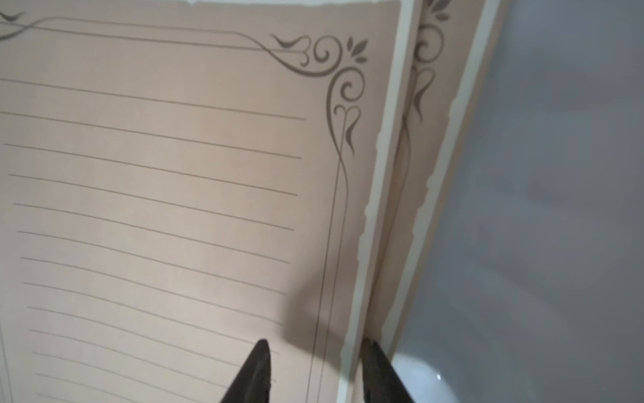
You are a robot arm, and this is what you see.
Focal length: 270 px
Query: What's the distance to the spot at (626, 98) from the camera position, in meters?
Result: About 0.067m.
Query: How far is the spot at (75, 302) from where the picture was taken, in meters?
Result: The camera is 0.119m from the spot at (75, 302).
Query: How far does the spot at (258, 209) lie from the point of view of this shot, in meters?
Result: 0.093m from the camera.
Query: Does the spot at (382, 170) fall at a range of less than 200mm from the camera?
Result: yep
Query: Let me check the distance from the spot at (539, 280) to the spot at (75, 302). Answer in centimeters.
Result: That's roughly 18.0cm.
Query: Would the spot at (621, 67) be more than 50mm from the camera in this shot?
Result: yep
